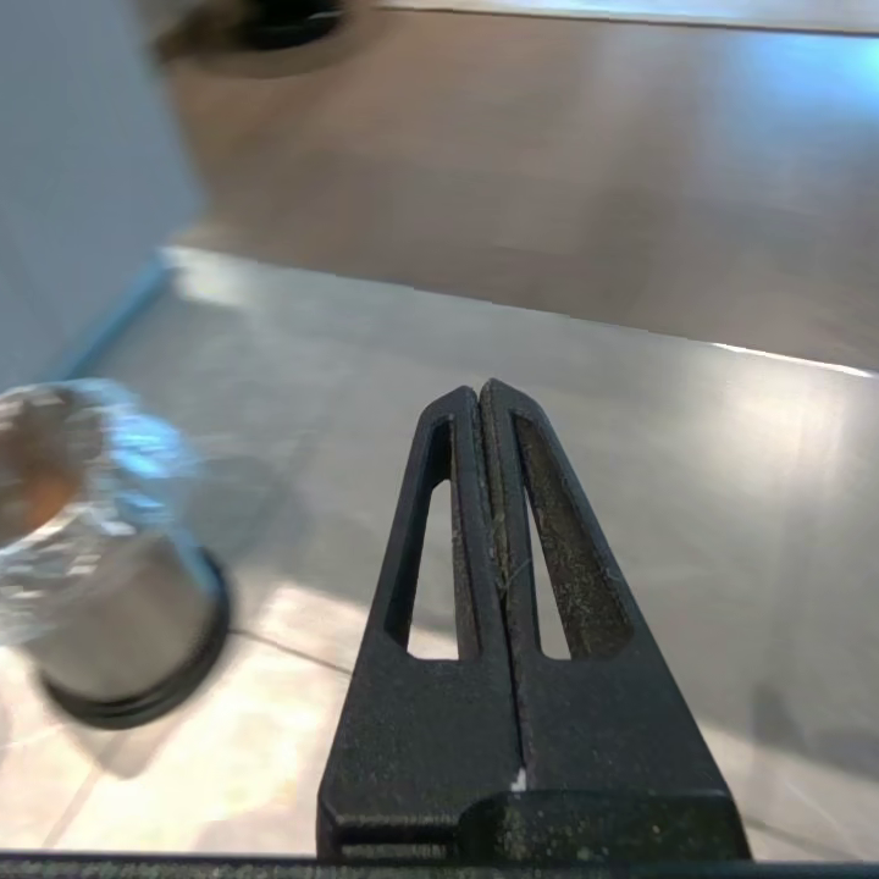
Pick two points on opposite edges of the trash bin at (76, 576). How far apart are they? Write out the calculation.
True size: about 34.9 cm
Opposite edges: (2, 394), (136, 724)
Size in pixels = sqrt((136 - 2)^2 + (724 - 394)^2) = 356 px
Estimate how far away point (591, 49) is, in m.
1.588
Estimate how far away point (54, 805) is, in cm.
76.0
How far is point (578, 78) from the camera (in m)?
1.515
